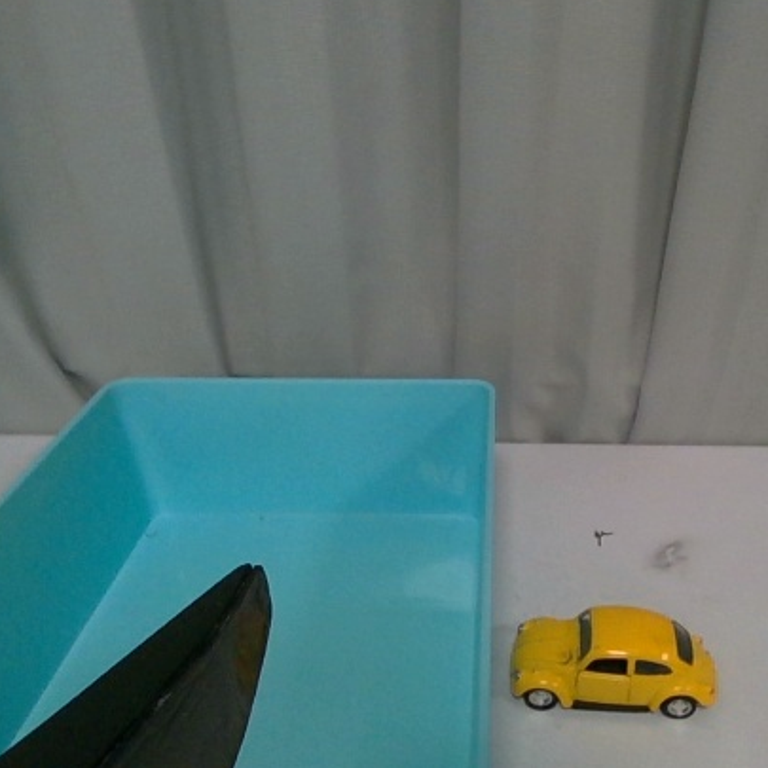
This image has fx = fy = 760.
**Question:** Move the end effector until it points at the toy at (611,662) — how far in each direction, sideways and vertical? Report lengths in centimetres.
**Answer:** 4.8 cm to the right / 21.9 cm down

**Question:** Distance from the jaw tips to the toy at (611,662) along the approach axis? Report lengths in centimetres.
**Answer:** 17.9 cm

